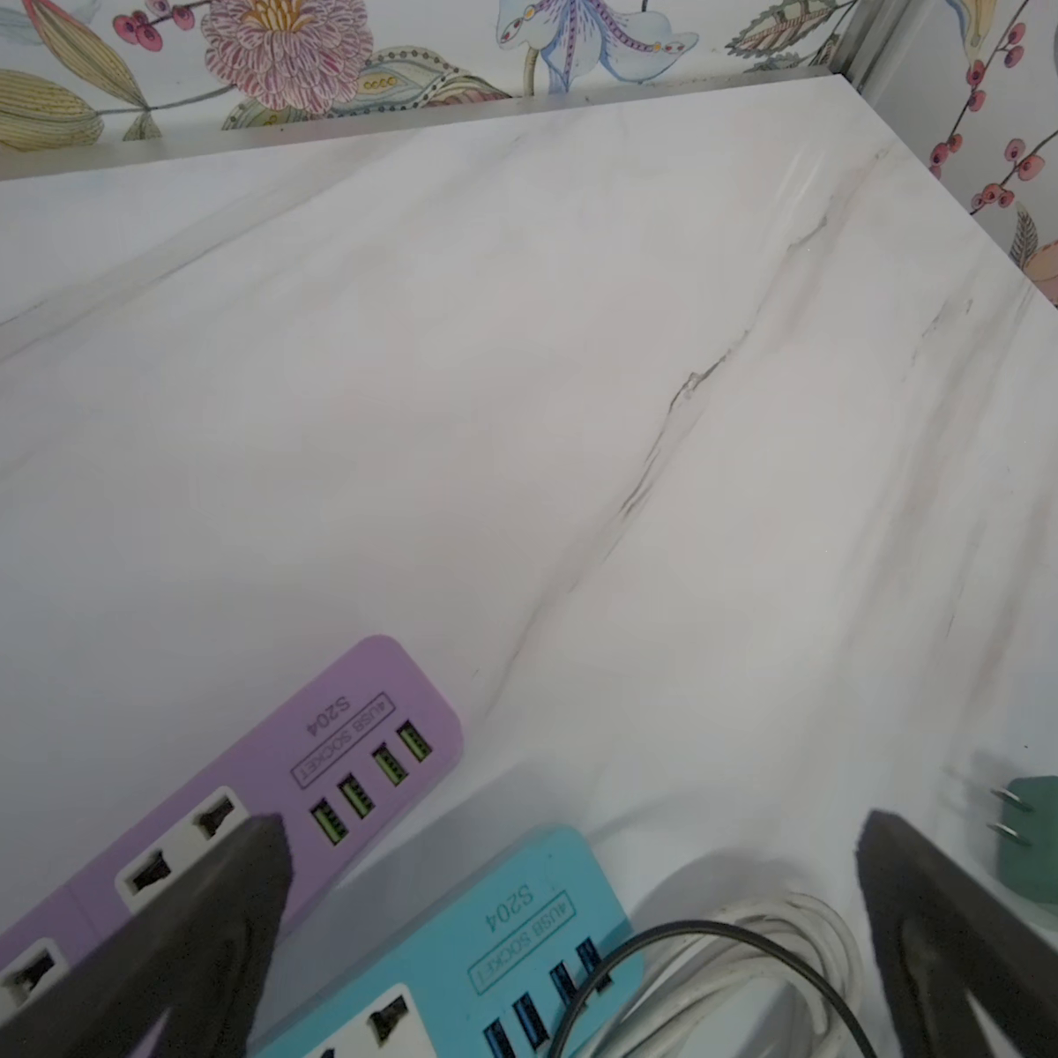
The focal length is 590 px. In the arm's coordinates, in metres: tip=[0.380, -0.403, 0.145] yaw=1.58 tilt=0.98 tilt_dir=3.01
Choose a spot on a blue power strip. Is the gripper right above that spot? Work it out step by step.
Blue power strip: at (497, 936)
Going straight down, the gripper lands at: (510, 856)
Gap right in the image ~ -0.002 m
Gap up in the image ~ -0.019 m
Image right, in the arm's axes = (cos(yaw), sin(yaw)) = (cos(1.58), sin(1.58)) = (-0.009, 1.000)
Image up, in the arm's axes = (-sin(yaw), cos(yaw)) = (-1.000, -0.009)
Move = gap right * image right + gap up * image up = -0.002 * (-0.009, 1.000) + (-0.019) * (-1.000, -0.009) = (0.019, -0.002) m
Goal = tip + move = (0.380, -0.403) + (0.019, -0.002) = (0.399, -0.405) m
Length of the move = sqrt(0.019**2 + (-0.002)**2) = 0.019 m
Lined up (within 0.02 m)? 0.019 < 0.02, so yes
